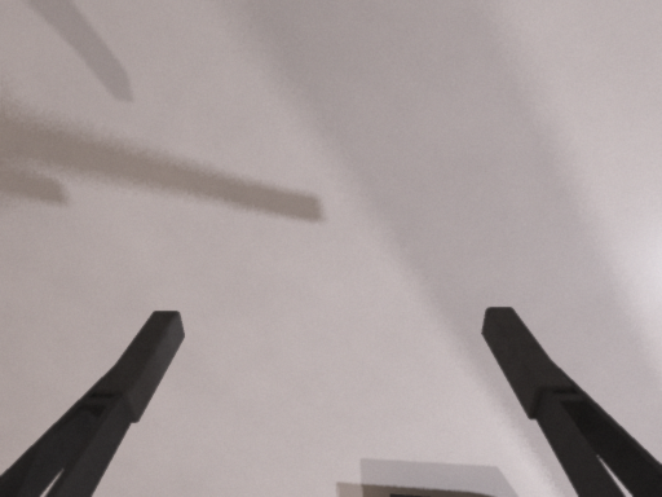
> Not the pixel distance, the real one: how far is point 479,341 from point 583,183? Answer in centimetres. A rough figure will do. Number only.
7
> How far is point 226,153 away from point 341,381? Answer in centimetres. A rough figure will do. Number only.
11
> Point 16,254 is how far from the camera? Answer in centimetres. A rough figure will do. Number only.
19
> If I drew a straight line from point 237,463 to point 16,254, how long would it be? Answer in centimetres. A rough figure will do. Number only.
15
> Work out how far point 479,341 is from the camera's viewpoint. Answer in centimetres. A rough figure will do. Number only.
16
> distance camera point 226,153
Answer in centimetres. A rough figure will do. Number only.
16
